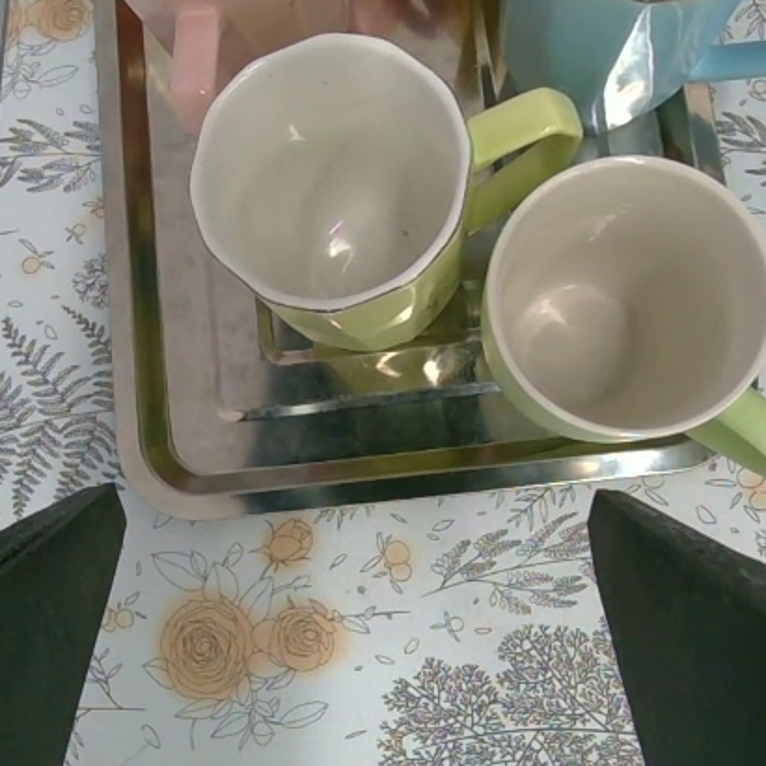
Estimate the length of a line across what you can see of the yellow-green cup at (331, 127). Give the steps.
Actual size: about 8.2 cm
Edge pixels: (255, 61), (463, 242)
Size in pixels = sqrt((463 - 255)^2 + (242 - 61)^2) = 276 px
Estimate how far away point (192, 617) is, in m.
0.336
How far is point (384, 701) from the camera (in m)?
0.321
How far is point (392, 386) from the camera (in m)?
0.335
